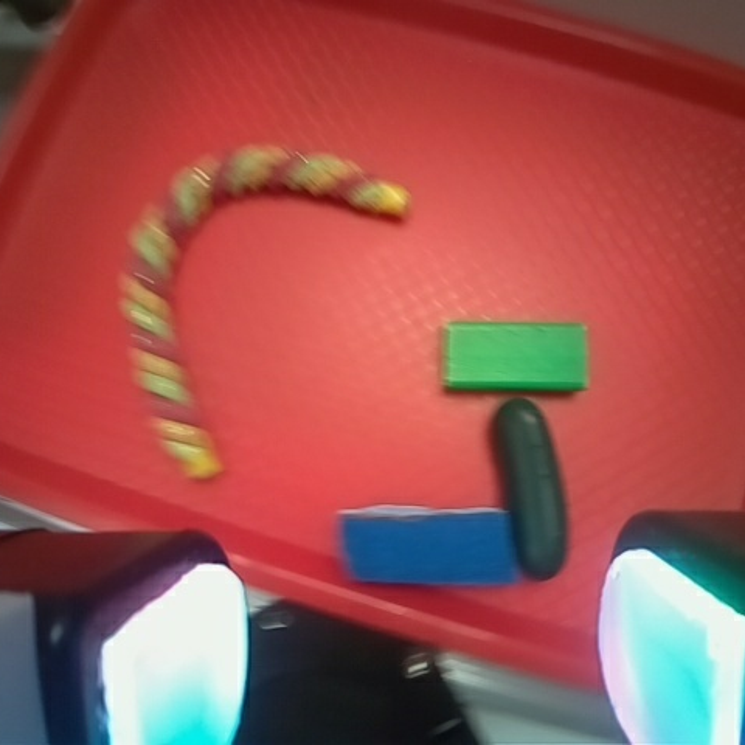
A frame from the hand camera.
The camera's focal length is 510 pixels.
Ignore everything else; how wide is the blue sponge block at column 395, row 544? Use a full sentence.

The span of the blue sponge block at column 395, row 544 from edge to edge is 29 mm.

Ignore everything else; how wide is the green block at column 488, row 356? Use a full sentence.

The span of the green block at column 488, row 356 from edge to edge is 29 mm.

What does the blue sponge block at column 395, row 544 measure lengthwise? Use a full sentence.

A ruler laid along the blue sponge block at column 395, row 544 would read about 66 mm.

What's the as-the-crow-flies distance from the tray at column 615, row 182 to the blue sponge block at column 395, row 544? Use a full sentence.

In the real scene, the tray at column 615, row 182 and the blue sponge block at column 395, row 544 are separated by 197 mm, point to point.

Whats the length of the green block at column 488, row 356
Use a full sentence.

The maximum extent of the green block at column 488, row 356 is roughly 62 mm.

